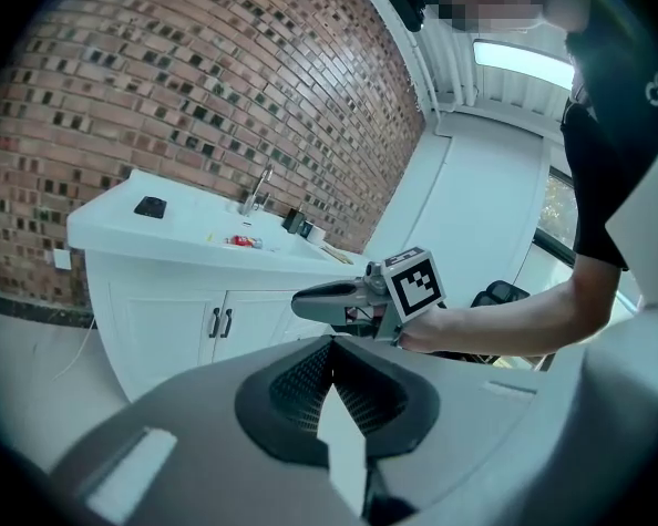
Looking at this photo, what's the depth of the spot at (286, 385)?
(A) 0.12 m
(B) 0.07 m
B
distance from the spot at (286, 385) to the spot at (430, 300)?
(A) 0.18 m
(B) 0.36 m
A
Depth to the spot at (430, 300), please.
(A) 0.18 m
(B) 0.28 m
A
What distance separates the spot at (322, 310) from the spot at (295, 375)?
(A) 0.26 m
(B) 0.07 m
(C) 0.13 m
C
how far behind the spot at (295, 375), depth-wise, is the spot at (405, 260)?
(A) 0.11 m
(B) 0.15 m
A
